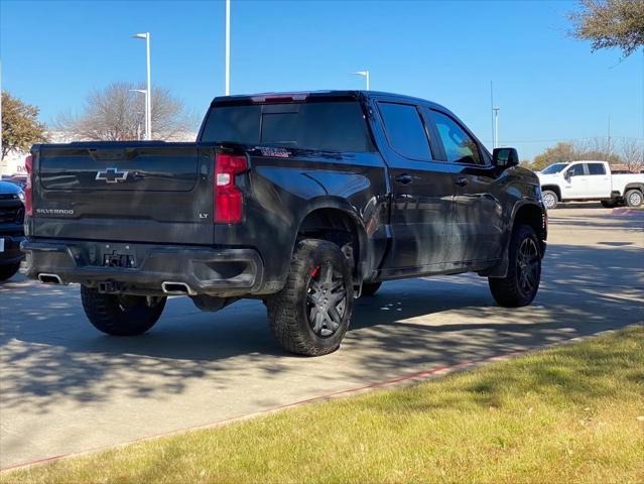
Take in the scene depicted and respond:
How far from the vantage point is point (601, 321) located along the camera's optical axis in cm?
837

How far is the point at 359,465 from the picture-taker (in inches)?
158

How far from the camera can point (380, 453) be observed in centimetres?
416

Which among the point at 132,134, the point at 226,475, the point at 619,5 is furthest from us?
the point at 132,134

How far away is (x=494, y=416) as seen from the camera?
470 cm

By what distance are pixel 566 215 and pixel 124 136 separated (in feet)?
114

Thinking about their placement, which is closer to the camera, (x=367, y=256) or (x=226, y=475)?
(x=226, y=475)

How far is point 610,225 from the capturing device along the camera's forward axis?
24547mm

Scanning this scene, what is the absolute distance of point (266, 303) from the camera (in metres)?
6.62

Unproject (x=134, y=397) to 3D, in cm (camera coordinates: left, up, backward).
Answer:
(124, -103, -566)

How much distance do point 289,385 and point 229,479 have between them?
2024 millimetres

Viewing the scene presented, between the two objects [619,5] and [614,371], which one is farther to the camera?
[619,5]

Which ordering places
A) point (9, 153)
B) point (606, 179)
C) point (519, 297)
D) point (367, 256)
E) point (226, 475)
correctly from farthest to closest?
1. point (9, 153)
2. point (606, 179)
3. point (519, 297)
4. point (367, 256)
5. point (226, 475)

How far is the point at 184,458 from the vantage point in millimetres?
4195

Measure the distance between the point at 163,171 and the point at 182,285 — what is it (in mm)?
819

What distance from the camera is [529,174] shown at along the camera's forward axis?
9.69m

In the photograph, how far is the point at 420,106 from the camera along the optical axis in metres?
8.27

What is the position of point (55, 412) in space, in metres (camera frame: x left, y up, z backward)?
(1.65, -1.06, -5.30)

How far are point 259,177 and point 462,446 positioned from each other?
2.55 m

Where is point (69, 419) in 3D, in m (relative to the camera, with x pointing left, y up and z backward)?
(1.52, -1.07, -5.14)

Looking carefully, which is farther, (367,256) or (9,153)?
(9,153)

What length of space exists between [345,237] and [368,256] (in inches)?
10.4

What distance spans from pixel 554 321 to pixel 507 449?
450cm
